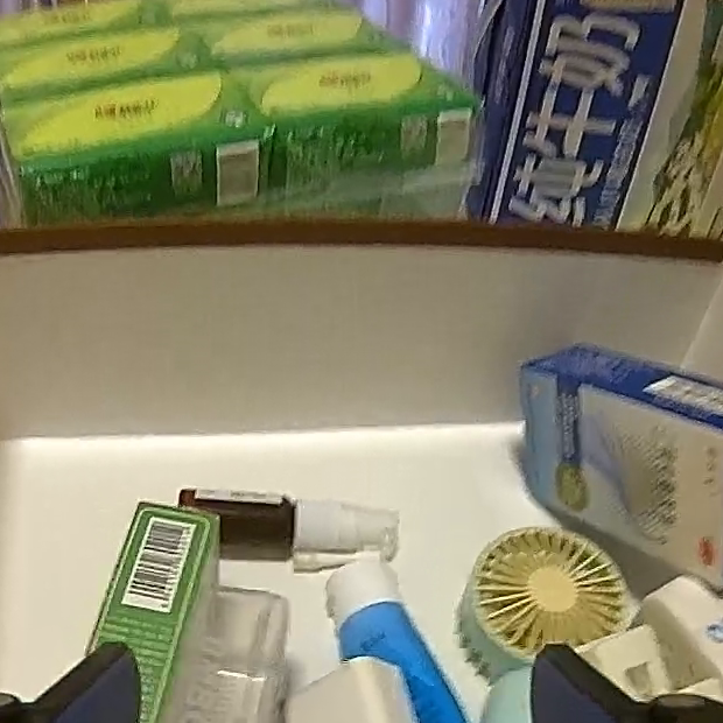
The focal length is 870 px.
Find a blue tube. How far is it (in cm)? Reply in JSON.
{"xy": [407, 673], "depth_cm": 30.1}
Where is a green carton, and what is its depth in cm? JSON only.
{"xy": [151, 627], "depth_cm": 27.3}
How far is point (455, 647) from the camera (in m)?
0.34
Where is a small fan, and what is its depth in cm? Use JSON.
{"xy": [540, 597], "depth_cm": 32.3}
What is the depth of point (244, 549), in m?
0.36
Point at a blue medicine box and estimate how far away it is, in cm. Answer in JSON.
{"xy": [661, 453], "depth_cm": 31.2}
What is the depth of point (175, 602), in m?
0.28
